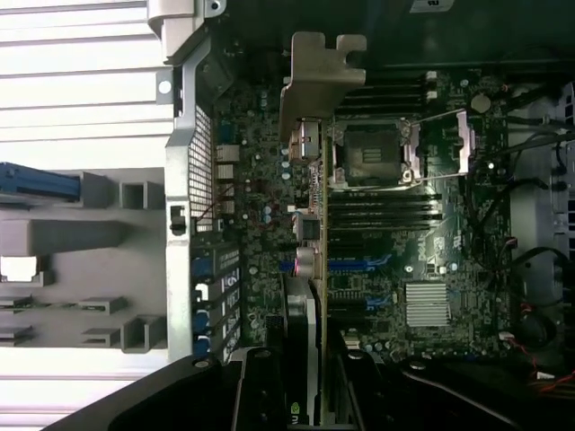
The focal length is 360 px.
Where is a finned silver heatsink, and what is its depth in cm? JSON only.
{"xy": [426, 298], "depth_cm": 36.6}
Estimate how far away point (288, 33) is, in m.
0.297
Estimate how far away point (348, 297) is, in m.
0.375
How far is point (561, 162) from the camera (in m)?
0.356
